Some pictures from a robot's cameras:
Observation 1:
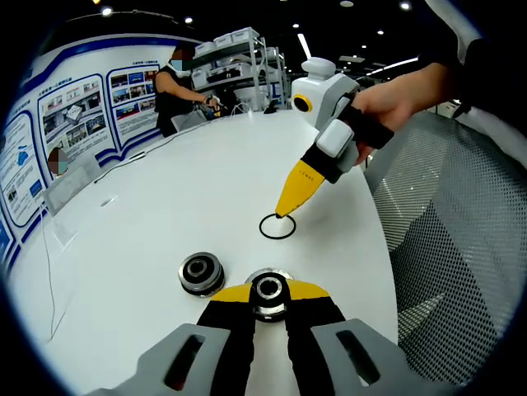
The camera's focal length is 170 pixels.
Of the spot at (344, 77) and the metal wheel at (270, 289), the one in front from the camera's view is the metal wheel at (270, 289).
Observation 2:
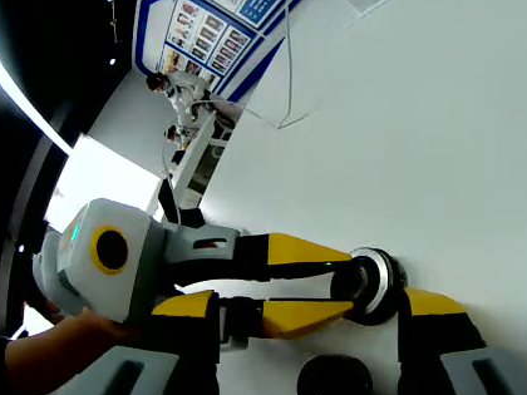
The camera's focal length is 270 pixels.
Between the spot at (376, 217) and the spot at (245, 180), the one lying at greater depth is the spot at (245, 180).
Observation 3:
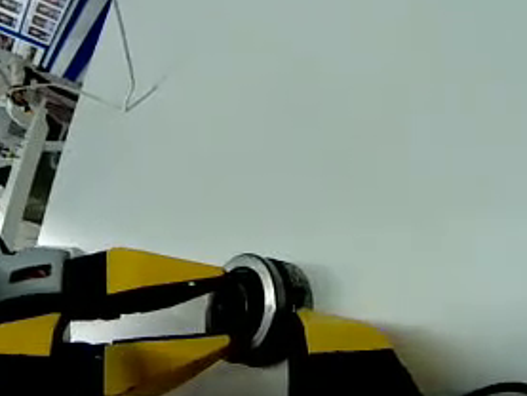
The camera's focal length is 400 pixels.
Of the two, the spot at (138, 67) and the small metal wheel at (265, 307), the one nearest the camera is the small metal wheel at (265, 307).
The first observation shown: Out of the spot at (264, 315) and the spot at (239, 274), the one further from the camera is the spot at (239, 274).
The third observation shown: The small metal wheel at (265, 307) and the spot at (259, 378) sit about 37 mm from each other.
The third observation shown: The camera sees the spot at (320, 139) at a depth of 165 mm.
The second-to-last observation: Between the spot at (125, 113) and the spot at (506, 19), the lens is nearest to the spot at (506, 19).
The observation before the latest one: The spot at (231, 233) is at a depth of 167 mm.
